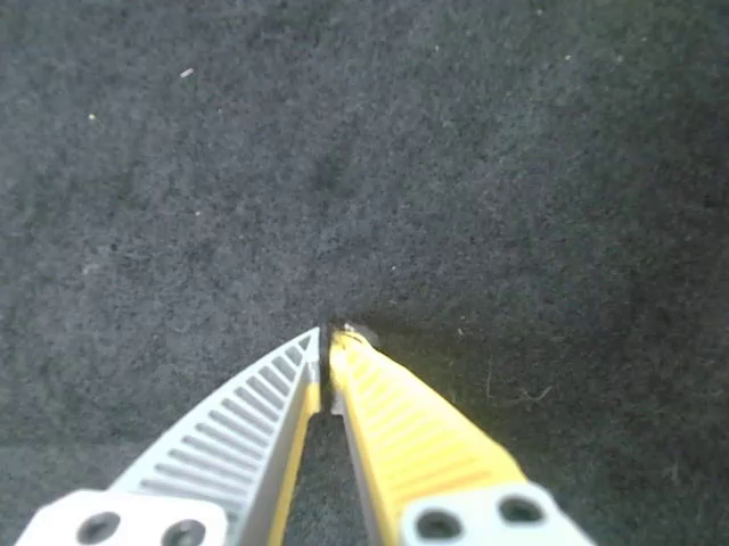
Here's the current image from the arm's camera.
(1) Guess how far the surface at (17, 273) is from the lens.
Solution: 0.128 m
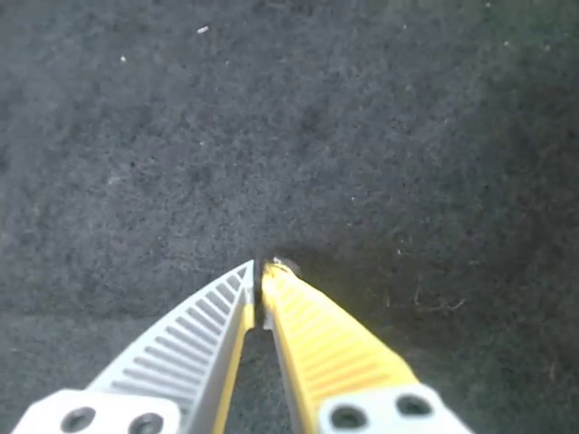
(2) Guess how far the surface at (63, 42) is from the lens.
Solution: 0.120 m
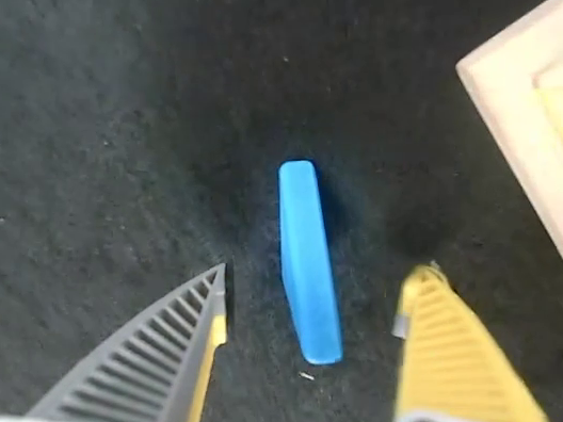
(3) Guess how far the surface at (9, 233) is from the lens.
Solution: 0.130 m
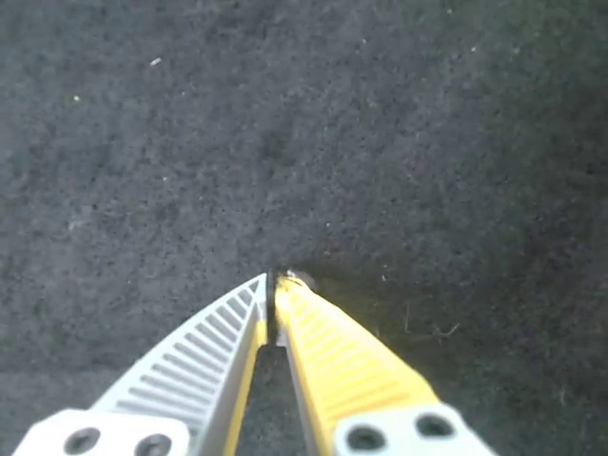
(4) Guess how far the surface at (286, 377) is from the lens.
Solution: 0.129 m
